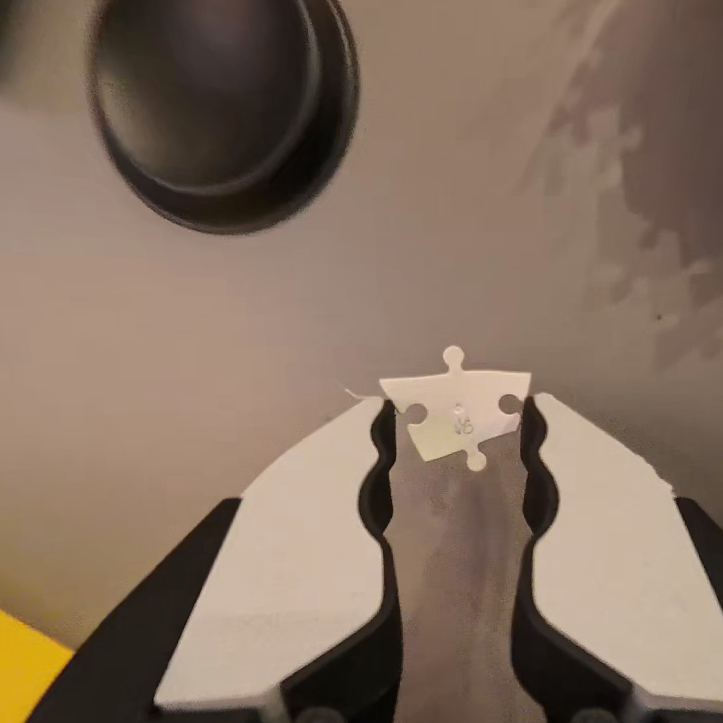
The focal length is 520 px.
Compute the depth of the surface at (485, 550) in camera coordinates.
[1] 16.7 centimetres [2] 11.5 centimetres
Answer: 1
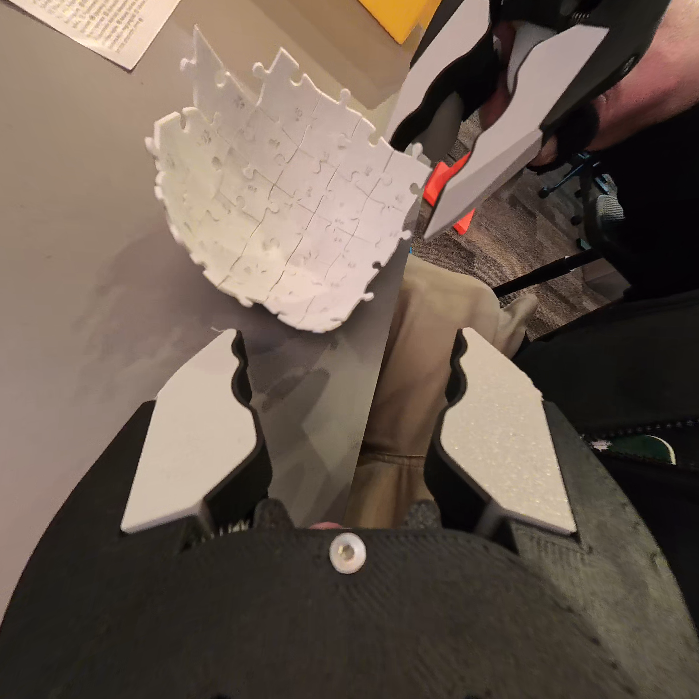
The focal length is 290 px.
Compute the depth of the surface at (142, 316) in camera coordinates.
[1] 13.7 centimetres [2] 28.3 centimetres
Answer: 1
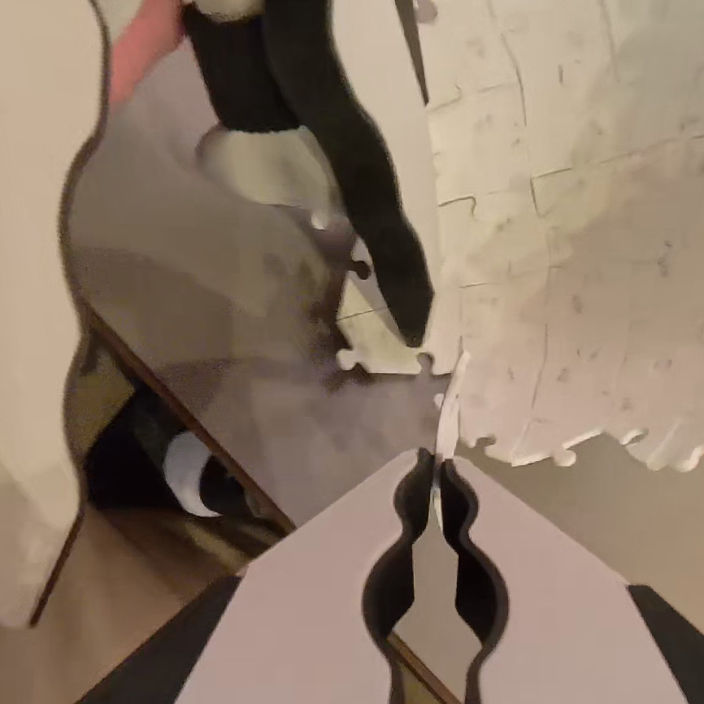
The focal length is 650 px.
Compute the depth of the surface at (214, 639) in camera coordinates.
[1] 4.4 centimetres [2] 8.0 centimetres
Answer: 2
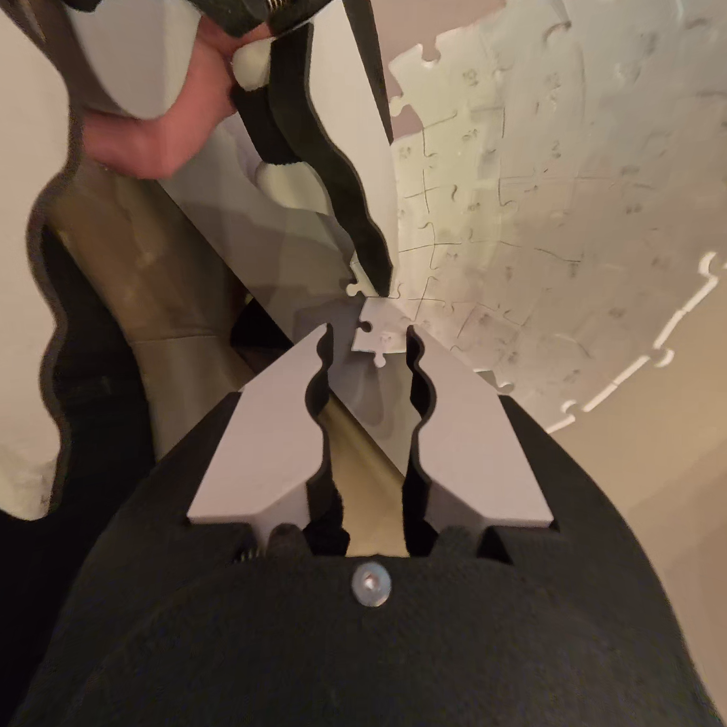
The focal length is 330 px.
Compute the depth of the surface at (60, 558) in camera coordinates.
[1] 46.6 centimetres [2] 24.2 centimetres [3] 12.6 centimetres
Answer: 3
